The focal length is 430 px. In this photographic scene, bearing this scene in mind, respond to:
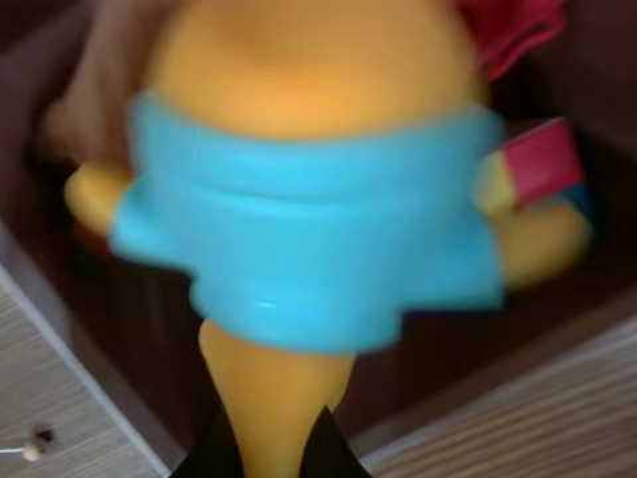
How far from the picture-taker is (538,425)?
0.839ft

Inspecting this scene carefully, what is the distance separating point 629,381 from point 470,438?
0.306 feet

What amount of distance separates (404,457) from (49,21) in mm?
282

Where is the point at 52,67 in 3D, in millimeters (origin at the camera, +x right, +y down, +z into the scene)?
(-114, -74, 174)

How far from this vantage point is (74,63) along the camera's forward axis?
174mm

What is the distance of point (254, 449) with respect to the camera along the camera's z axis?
64 millimetres

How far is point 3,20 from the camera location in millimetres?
166

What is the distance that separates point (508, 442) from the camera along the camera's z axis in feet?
0.842

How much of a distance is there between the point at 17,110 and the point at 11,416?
16.0 centimetres

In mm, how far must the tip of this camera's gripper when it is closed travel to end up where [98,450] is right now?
190

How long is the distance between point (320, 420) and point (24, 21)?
19.9 centimetres

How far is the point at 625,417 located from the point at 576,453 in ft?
0.111

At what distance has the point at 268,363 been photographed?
0.079m

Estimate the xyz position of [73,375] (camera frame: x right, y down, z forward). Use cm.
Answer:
(-12.8, 7.1, 21.2)

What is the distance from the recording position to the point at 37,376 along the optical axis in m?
0.210

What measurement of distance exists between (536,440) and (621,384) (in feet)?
0.183

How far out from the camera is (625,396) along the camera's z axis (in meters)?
0.258

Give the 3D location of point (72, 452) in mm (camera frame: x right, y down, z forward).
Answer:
(-135, 118, 223)

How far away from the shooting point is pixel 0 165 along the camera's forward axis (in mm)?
143
